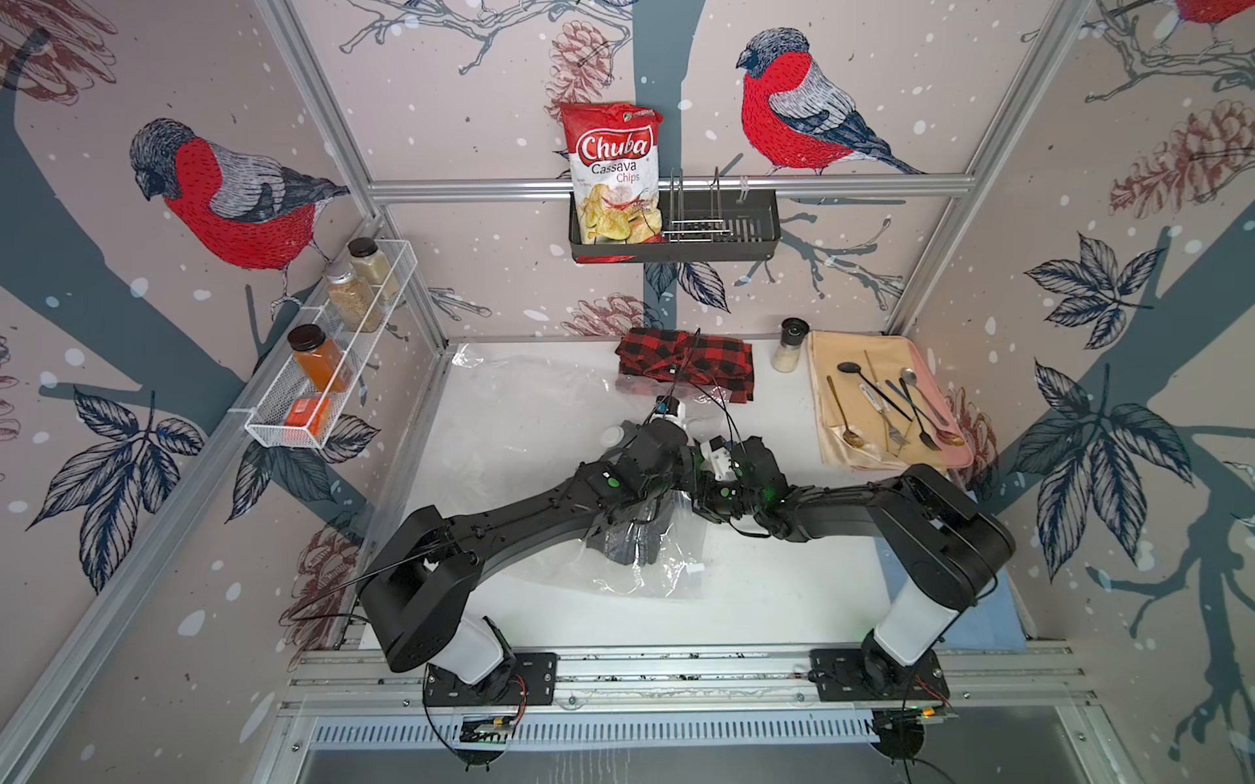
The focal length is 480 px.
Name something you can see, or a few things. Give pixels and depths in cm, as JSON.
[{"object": "white handled fork", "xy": [870, 396], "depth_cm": 109.2}, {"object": "small orange box", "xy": [306, 411], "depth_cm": 68.7}, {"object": "spice jar black lid", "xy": [368, 262], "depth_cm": 81.5}, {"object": "spice jar silver lid", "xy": [355, 301], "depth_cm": 76.9}, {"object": "Chuba cassava chips bag", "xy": [617, 171], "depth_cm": 82.6}, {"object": "glass shaker black lid", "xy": [788, 355], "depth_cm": 113.9}]
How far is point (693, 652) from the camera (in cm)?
77.9
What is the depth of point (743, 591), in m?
0.835
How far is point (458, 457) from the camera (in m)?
1.024
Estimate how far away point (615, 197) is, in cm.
85.0
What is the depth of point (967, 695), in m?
0.730
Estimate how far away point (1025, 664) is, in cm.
76.1
